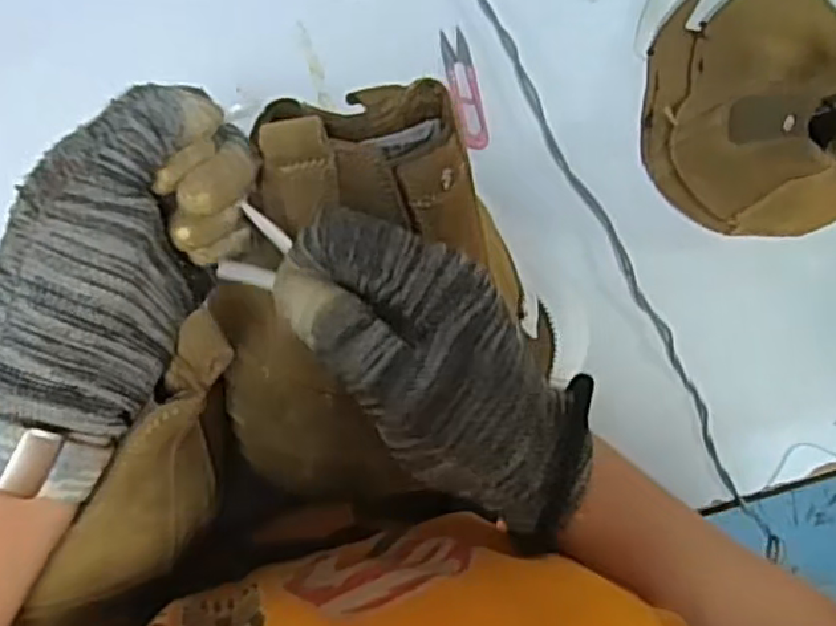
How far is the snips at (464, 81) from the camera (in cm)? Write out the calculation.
Edge pixels: (455, 28), (483, 150)
Physical size ≈ 10.2 cm
Apparent size = √((483 - 455)² + (150 - 28)²) = 125 px
Focal length ≈ 870 px
Distance from the camera = focal length · physical size / apparent size = 870 · 10.2 / 125 = 71.0 cm
